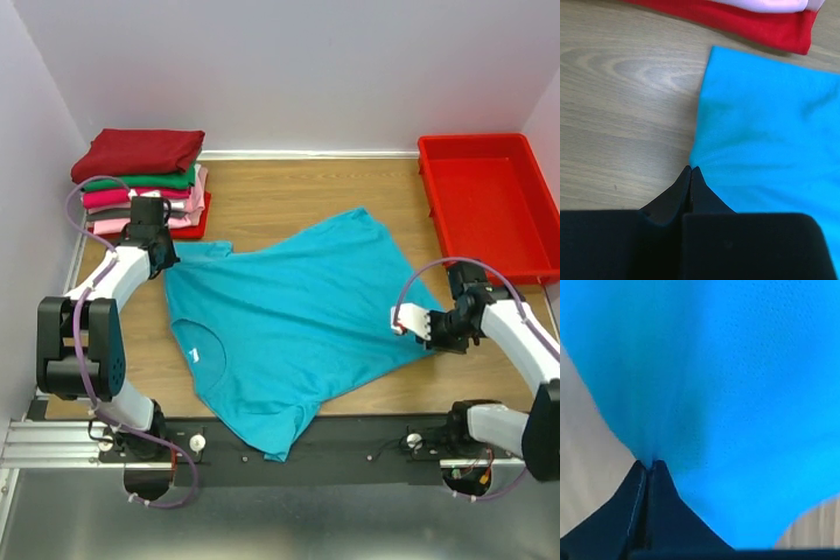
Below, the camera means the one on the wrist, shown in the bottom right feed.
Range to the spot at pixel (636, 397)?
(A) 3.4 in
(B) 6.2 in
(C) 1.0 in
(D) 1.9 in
B
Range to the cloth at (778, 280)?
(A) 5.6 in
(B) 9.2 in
A
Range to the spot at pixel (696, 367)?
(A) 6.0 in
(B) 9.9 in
A
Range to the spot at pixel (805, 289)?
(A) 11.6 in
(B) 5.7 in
B
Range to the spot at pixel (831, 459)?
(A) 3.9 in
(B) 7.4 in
B
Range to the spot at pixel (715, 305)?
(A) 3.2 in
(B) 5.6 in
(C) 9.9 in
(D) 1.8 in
B
